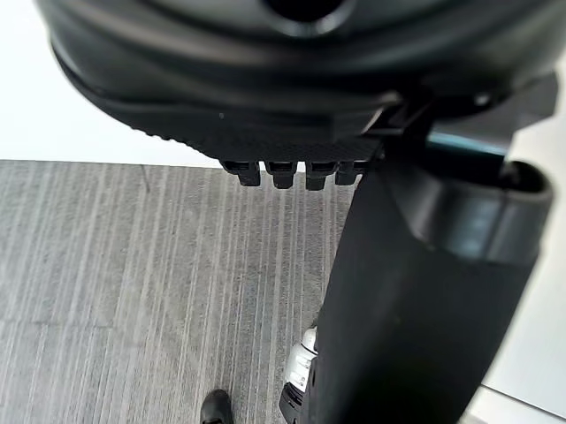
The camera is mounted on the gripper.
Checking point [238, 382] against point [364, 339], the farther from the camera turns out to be point [238, 382].
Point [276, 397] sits 57.0 cm from the camera.
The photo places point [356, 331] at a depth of 6.6 cm.
